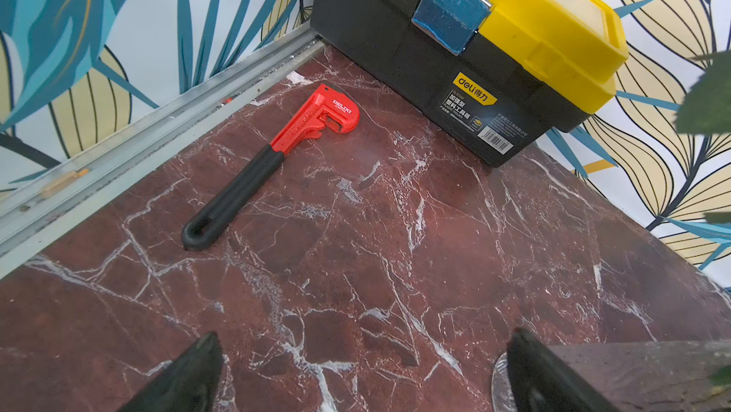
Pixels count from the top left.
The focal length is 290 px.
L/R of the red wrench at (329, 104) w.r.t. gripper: left
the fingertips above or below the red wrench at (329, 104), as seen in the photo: below
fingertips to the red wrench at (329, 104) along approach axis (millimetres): 265
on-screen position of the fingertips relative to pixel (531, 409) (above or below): above
